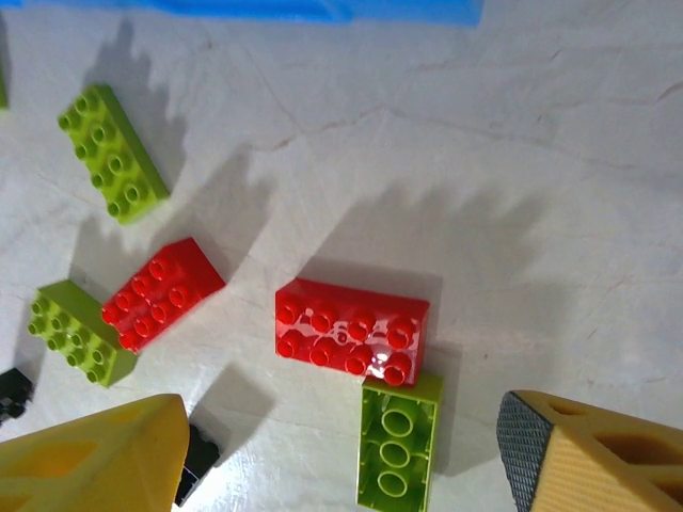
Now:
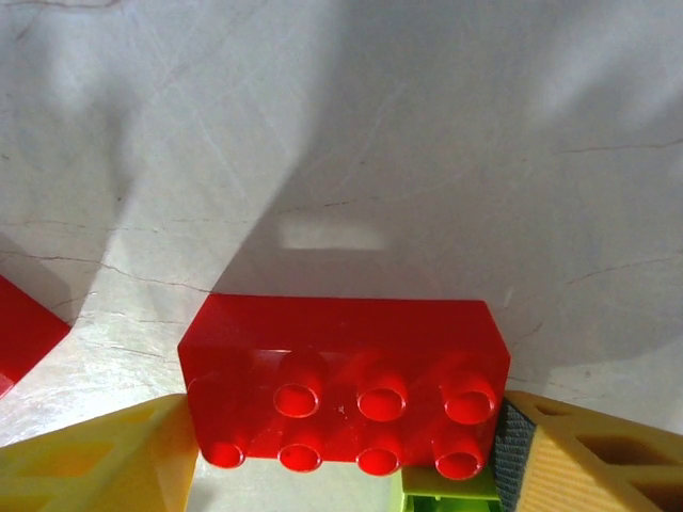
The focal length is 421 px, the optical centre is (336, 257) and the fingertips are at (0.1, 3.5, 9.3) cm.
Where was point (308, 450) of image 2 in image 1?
[324, 354]
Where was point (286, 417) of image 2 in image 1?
[316, 334]
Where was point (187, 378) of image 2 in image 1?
[277, 306]
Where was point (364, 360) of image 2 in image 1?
[353, 310]
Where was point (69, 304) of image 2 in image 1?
[228, 273]
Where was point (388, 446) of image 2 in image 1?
[360, 358]
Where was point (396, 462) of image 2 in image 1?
[363, 368]
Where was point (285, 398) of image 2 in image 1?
[317, 322]
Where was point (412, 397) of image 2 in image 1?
[373, 332]
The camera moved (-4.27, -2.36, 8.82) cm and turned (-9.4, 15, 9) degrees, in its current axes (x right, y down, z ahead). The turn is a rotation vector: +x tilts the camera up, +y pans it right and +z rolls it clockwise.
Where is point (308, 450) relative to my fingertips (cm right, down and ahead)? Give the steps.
Match in image 1: (324, 354)
Lens distortion: small
Without the rotation = (324, 354) rotated by (9.4, -15, -9) degrees = (223, 295)
Disparity in y = 295 - 450 = -155 px
Pixels from centre = 295 - 257 = 38 px
Depth = (focal length * move down - pixels from centre * move ahead) / disparity = (421 * (-2.36) - 38 * 8.82) / (-155) = (-993.56 - 335.16) / (-155) = -1328.72 / (-155) = 8.6 cm
Right of the camera = (x - centre x) * depth / focal length = (308 - 336) * 8.6 / 421 = -0.6 cm
Down from the camera = (y - centre y) * depth / focal length = (450 - 257) * 8.6 / 421 = 3.9 cm
Offset = (right, down, depth) - fingertips = (-0.6, 3.9, 8.6) - (0.1, 3.5, 9.3) = (-0.7, 0.4, -0.7) cm
Between the fingers? yes
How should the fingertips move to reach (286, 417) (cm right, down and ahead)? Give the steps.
Match in image 1: (316, 334)
Lens distortion: small
Without the rotation = (316, 334) rotated by (9.4, -15, -9) degrees = (211, 277)
Disparity in y = 277 - 417 = -140 px
Pixels from centre = 277 - 257 = 20 px
Depth = (focal length * move down - pixels from centre * move ahead) / disparity = (421 * (-2.36) - 20 * 8.82) / (-140) = (-993.56 - 176.4) / (-140) = -1169.96 / (-140) = 8.4 cm
Right of the camera = (x - centre x) * depth / focal length = (286 - 336) * 8.4 / 421 = -1.0 cm
Down from the camera = (y - centre y) * depth / focal length = (417 - 257) * 8.4 / 421 = 3.2 cm
Offset = (right, down, depth) - fingertips = (-1.0, 3.2, 8.4) - (0.1, 3.5, 9.3) = (-1.1, -0.3, -0.9) cm
Between the fingers? yes
